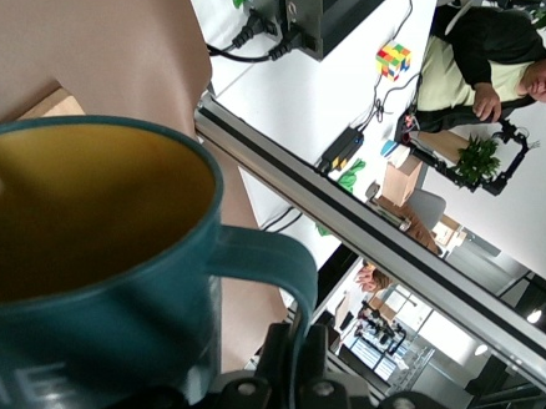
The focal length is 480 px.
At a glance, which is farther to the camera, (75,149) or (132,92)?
(132,92)

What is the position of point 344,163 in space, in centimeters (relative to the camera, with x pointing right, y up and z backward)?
(18.4, 10.3, -121.5)

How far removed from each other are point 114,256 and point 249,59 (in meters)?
0.45

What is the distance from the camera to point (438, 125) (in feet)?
6.93

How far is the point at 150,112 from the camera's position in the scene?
1.862ft

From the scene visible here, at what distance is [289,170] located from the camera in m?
0.59

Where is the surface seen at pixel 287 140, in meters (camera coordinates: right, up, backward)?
(0.030, 0.126, -0.949)

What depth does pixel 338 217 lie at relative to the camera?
1.820 ft

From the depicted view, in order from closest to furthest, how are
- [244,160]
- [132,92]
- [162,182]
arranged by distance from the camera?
[162,182] < [132,92] < [244,160]

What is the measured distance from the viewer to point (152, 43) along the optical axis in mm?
512

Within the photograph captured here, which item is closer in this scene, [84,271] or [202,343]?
[202,343]

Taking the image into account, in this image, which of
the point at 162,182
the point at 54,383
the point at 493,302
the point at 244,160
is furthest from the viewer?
the point at 244,160

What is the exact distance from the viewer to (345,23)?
58.5cm

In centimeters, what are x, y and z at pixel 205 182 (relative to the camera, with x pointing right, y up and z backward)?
(-1.9, 0.6, -14.0)

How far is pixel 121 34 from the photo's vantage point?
0.48 meters

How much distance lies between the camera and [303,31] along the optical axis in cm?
57.5

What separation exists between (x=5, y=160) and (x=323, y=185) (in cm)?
44.4

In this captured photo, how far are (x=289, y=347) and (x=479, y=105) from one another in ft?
5.70

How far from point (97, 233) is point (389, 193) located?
174.3 cm

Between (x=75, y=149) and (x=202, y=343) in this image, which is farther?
(x=75, y=149)

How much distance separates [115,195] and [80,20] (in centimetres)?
34.1

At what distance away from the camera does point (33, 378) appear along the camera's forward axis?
0.333 ft
